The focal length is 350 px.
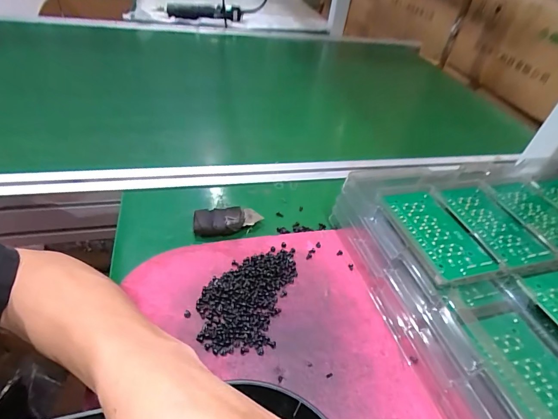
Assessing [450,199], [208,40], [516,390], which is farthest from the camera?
[208,40]

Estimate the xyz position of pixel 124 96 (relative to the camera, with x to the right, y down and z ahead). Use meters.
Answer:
(-0.261, -0.192, 0.587)

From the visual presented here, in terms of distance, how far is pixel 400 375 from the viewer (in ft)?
0.89

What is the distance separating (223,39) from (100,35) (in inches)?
15.34

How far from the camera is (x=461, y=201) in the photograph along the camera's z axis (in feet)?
1.19

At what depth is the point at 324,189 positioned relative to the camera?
442 millimetres

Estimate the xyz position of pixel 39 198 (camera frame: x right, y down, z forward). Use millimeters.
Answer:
(-274, -12, 396)

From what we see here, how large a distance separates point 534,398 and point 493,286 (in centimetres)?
8.8

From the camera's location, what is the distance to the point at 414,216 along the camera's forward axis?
33.2 centimetres

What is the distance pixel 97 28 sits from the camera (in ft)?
3.28

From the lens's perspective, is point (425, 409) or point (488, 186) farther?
point (488, 186)

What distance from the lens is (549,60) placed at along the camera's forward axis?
89.0cm

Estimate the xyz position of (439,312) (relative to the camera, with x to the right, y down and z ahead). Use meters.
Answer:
(0.123, 0.079, 0.266)

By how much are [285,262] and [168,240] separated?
12.5 cm

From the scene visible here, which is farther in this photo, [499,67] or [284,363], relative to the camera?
[499,67]

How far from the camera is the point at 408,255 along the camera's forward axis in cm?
29.4

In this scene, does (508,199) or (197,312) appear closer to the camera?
(197,312)

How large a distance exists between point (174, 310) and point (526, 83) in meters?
1.11

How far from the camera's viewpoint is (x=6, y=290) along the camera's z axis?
0.28 meters

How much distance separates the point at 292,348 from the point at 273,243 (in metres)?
0.11

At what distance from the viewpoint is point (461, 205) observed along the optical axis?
0.36 meters

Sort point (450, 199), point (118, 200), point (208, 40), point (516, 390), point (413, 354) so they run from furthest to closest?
point (208, 40)
point (118, 200)
point (450, 199)
point (413, 354)
point (516, 390)
